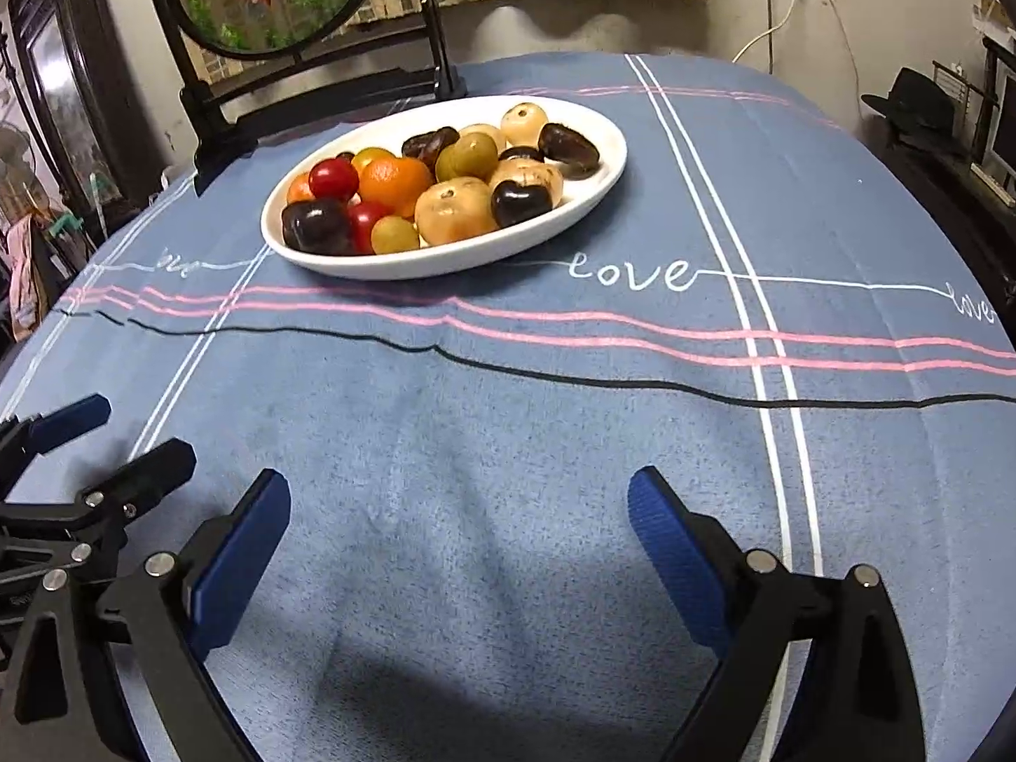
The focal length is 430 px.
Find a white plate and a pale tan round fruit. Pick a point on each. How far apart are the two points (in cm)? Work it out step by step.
White plate: at (581, 197), depth ~ 19.8 cm
Pale tan round fruit: at (453, 212), depth ~ 21.1 cm
Difference across the image ~ 6.4 cm
Depth difference = 21.1 - 19.8 = 1.3 cm
Total distance = sqrt(difference across the image**2 + depth difference**2) = sqrt(6.4**2 + 1.3**2) = 6.5 cm
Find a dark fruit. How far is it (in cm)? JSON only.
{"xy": [516, 203], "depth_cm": 20.0}
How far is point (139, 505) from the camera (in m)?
0.109
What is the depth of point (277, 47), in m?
0.385
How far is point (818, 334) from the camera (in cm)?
14.4
